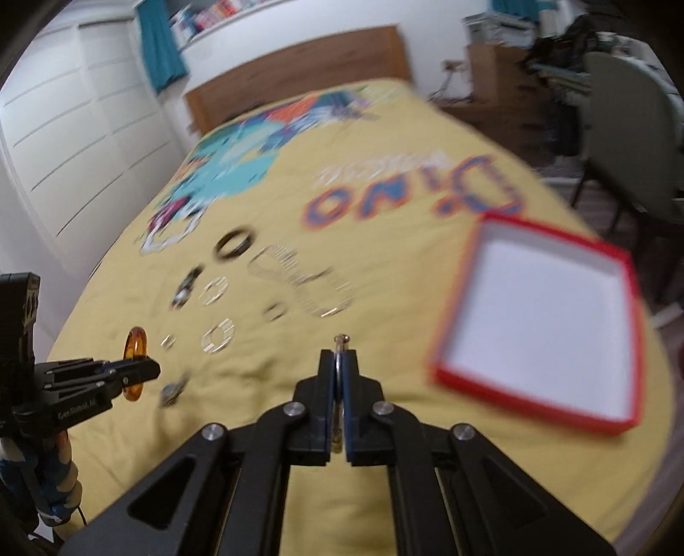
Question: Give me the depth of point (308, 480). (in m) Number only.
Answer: 0.154

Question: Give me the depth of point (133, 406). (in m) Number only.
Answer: 0.246

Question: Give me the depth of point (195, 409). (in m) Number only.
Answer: 0.225

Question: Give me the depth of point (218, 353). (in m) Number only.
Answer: 0.270

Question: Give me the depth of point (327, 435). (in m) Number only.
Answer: 0.070

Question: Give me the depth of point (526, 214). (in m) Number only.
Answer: 0.301

